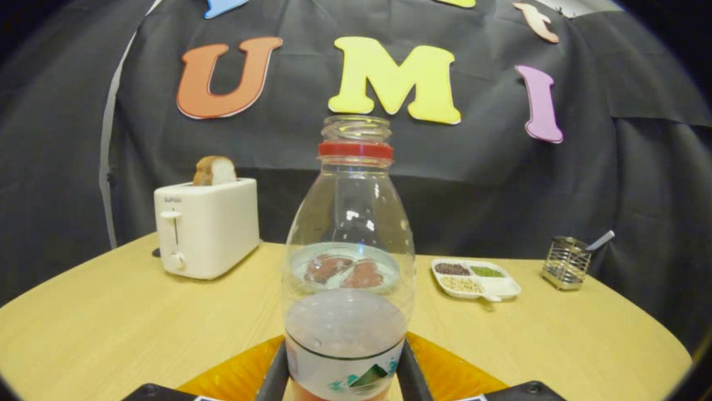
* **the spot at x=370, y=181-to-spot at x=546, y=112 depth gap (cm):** 61
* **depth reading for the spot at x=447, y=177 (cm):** 75
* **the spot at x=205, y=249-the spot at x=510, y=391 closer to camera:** spot at x=510, y=391
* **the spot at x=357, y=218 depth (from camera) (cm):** 10
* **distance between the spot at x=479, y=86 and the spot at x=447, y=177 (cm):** 38
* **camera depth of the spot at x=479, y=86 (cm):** 73
